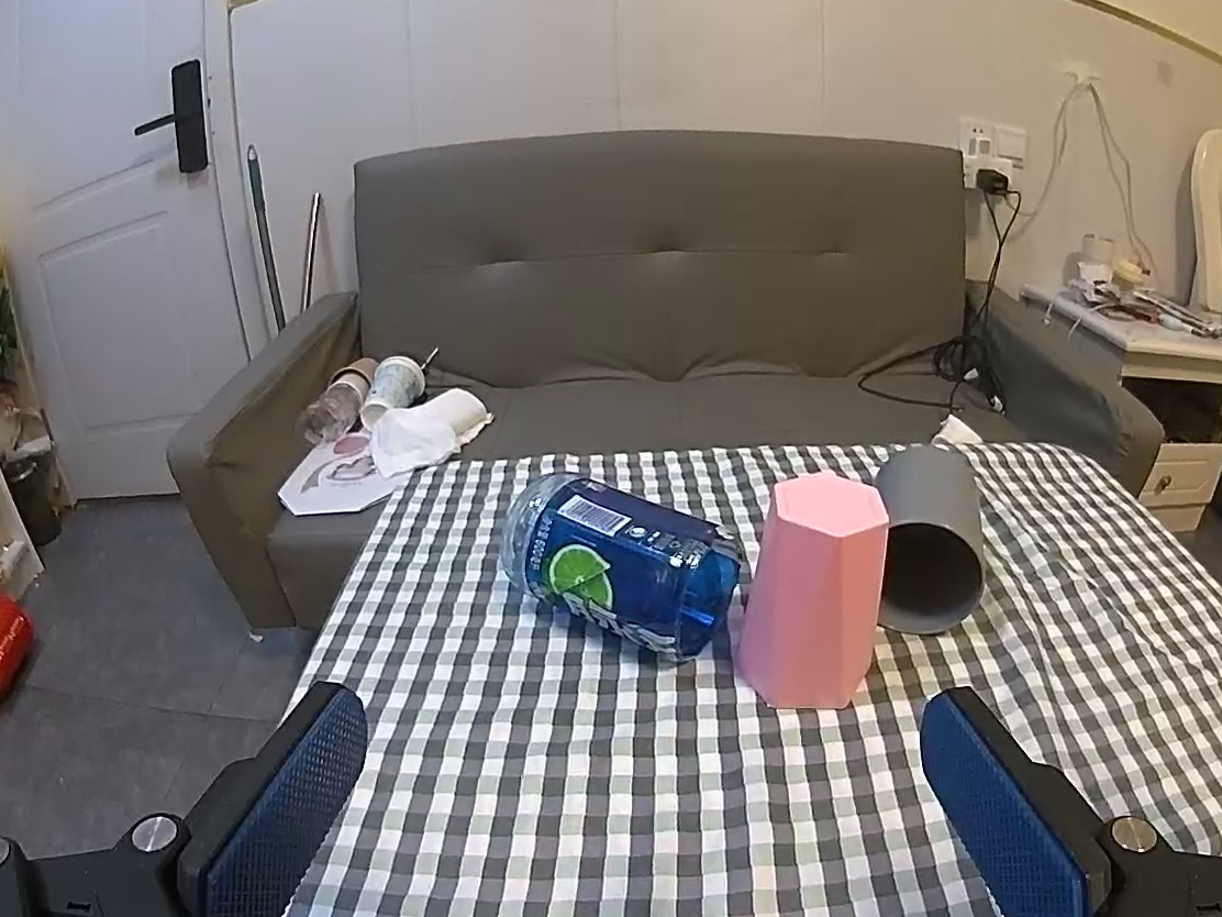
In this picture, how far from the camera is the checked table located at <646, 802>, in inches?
Looks like 10.2 in.
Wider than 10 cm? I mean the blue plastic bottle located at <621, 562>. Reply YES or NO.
NO
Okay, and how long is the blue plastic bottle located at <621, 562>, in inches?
I'd say 4.7 in.
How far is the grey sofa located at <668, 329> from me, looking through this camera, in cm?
Maybe 118.5 cm.
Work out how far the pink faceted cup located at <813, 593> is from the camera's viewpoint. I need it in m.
I'd say 0.272 m.
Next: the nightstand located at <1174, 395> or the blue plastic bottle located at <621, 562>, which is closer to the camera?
The blue plastic bottle is closest.
